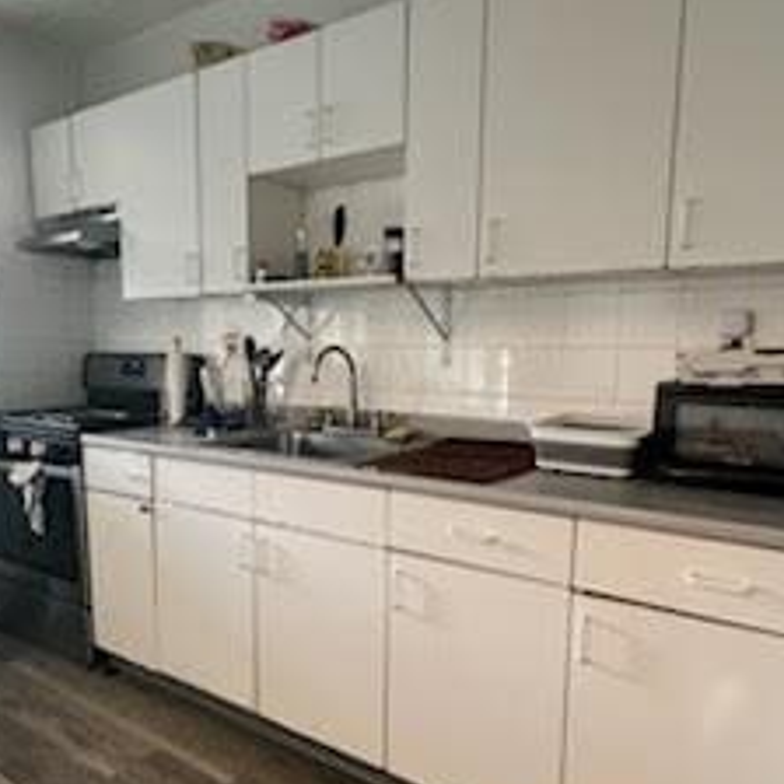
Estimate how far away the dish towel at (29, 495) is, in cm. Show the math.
Edge pixels: (34, 461), (35, 536)
Actual size ≈ 29.9 cm
Apparent size = sqrt((35 - 34)^2 + (536 - 461)^2) = 75 px
Focal length ≈ 700 px
Depth = focal length * actual size / apparent size = 700 * 29.9 / 75 = 279.1 cm
